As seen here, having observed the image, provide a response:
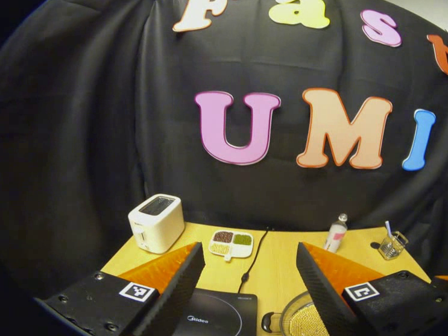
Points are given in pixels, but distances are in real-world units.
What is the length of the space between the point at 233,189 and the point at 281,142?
25.3 cm

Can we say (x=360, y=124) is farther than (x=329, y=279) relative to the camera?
Yes

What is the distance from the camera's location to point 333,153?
547mm

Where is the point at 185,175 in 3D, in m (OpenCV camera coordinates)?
(-0.141, 0.033, 0.694)

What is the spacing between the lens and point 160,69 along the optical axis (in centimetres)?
57.8

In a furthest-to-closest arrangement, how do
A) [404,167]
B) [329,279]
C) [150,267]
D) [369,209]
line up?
1. [369,209]
2. [404,167]
3. [150,267]
4. [329,279]

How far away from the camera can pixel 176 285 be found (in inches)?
3.42

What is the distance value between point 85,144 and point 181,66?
1.365 feet

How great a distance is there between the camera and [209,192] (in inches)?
27.55

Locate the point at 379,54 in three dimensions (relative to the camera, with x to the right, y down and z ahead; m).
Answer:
(0.518, -0.442, 0.387)

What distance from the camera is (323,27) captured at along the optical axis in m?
0.406

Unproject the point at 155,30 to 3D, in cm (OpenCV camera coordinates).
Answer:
(-29.3, -59.1, 53.7)

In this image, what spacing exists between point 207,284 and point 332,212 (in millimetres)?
536

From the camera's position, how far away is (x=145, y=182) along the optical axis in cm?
75.3

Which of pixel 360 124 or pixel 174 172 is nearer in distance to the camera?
pixel 360 124

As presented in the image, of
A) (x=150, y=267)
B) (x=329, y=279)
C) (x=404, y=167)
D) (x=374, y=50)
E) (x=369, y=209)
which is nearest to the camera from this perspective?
(x=329, y=279)

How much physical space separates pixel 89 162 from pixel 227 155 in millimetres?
445

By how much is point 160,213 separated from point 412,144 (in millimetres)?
947

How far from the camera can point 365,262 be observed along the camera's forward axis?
18.16 inches

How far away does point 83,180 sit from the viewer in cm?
45.9

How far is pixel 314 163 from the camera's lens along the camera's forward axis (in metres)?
0.572

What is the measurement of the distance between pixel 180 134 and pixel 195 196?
0.871ft
